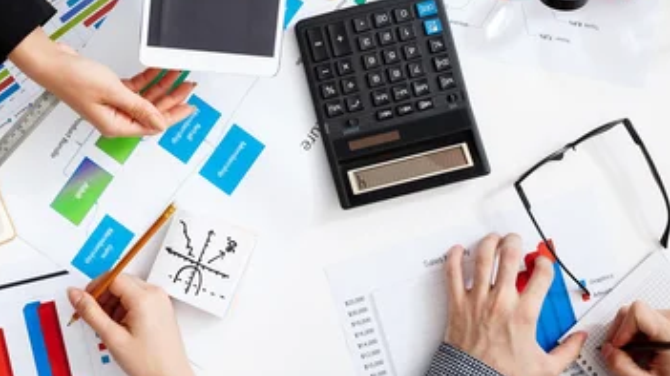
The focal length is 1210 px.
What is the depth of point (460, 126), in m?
1.142
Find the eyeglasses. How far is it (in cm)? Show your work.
Location: (562, 157)
Opposite edges: (537, 233), (642, 144)
Size in the image = sqrt((642 - 537)^2 + (233 - 144)^2) = 138 px
True size: about 13.0 cm
Distance = focal length * true size / size in the image = 1210 * 13.0 / 138 = 114.0 cm
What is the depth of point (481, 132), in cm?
115.7
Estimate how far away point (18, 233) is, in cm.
116.3
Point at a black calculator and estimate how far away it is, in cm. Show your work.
Location: (390, 98)
Opposite edges: (361, 6), (420, 189)
Size in the image = sqrt((420 - 361)^2 + (189 - 6)^2) = 192 px
True size: about 18.2 cm
Distance = focal length * true size / size in the image = 1210 * 18.2 / 192 = 114.7 cm
